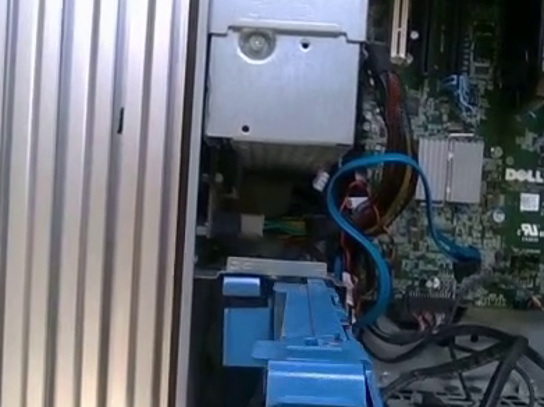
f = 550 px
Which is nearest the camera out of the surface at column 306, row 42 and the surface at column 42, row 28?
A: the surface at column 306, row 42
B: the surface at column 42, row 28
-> A
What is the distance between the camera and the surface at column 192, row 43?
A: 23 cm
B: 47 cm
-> A
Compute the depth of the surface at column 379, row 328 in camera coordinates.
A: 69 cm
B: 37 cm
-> B
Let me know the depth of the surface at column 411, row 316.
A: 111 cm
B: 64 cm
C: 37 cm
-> C
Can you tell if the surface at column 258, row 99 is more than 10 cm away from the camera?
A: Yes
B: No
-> A
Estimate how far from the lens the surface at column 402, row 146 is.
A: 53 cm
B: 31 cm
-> B
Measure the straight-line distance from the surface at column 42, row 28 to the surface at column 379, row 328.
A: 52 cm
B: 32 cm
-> B
